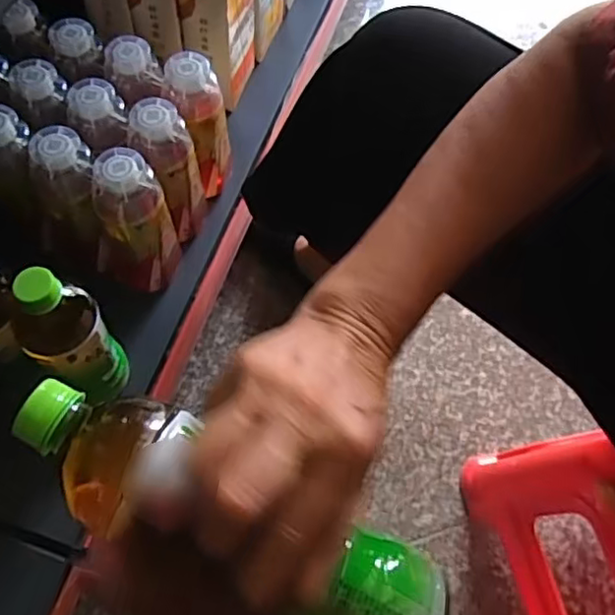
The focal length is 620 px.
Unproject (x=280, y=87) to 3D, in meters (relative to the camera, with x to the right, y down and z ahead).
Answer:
(-0.040, -0.331, 0.893)

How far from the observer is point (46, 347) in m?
0.507

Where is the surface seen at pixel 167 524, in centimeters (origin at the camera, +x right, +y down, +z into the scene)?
(-5.5, 8.3, 25.3)

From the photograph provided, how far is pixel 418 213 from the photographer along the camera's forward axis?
1.103 ft

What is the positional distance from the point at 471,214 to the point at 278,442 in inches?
6.68

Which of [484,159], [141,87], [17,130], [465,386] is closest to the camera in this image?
[484,159]

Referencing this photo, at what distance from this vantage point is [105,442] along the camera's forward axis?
0.975ft

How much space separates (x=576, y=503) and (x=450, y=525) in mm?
211

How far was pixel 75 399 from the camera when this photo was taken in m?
0.307

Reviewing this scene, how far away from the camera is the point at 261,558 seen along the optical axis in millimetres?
255

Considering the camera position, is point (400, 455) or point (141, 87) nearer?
point (141, 87)

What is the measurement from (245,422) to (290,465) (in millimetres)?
27

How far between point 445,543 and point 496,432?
0.151 m

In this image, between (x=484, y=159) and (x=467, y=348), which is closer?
(x=484, y=159)

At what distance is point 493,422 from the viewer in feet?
2.720

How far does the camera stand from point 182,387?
818 millimetres

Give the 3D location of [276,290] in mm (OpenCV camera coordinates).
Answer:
(-47, -27, 916)

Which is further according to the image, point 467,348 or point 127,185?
point 467,348

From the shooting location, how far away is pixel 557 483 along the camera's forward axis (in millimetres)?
617

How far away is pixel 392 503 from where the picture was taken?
77.8 cm

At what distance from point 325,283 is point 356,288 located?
0.058ft

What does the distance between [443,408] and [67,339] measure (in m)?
0.500

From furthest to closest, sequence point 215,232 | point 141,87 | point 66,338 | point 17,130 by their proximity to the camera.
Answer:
point 215,232
point 141,87
point 17,130
point 66,338
